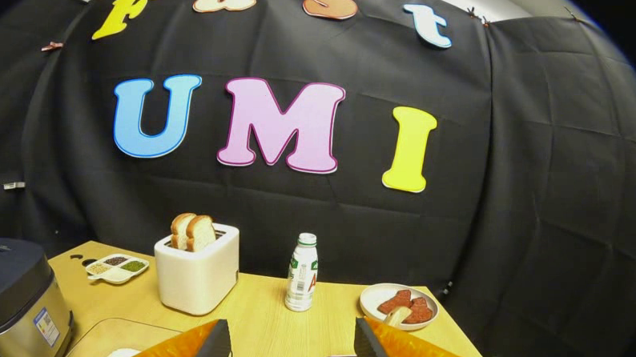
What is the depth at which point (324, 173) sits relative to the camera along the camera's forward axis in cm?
77.8

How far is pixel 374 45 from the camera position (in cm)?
78.8

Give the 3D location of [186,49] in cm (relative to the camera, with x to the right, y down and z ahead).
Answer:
(-42.0, -51.6, 68.4)

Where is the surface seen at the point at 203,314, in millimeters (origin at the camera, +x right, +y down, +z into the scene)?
(-235, 319, 428)

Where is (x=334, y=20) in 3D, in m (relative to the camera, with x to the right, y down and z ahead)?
(0.076, -0.653, 0.765)

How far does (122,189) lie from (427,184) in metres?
1.022

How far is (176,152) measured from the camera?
707mm

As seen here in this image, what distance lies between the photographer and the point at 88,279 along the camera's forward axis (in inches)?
15.96

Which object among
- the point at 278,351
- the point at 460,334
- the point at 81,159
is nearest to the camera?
the point at 278,351

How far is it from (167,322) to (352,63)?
953 millimetres

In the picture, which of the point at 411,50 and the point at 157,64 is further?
the point at 411,50

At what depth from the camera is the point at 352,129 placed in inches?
30.86

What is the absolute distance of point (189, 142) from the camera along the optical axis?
713mm

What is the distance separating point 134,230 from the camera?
683mm

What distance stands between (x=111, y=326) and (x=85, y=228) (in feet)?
2.191

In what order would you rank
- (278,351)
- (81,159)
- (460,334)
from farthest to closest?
(81,159) → (460,334) → (278,351)

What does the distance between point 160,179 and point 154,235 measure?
0.214 metres

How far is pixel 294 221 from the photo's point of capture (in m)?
0.771

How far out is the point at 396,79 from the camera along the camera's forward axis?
0.801 m

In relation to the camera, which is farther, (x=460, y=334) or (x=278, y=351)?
(x=460, y=334)

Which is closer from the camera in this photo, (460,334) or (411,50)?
(460,334)

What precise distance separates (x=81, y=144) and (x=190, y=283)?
0.697m

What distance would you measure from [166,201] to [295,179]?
0.417m
